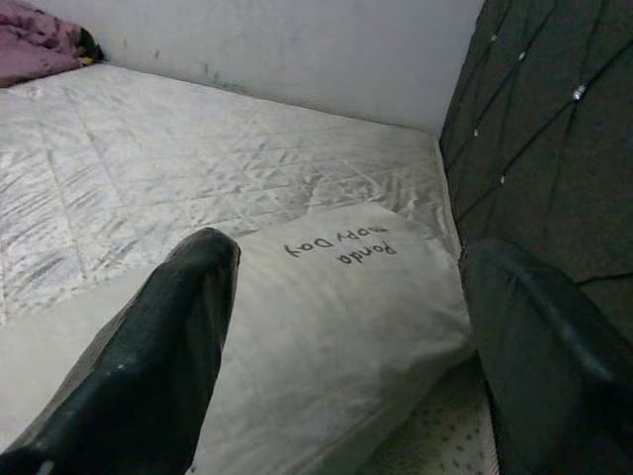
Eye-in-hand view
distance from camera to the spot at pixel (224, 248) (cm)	9.2
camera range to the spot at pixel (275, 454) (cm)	31.0
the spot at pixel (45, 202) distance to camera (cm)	74.7
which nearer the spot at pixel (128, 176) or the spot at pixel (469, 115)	spot at pixel (128, 176)
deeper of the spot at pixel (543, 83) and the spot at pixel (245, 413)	spot at pixel (543, 83)
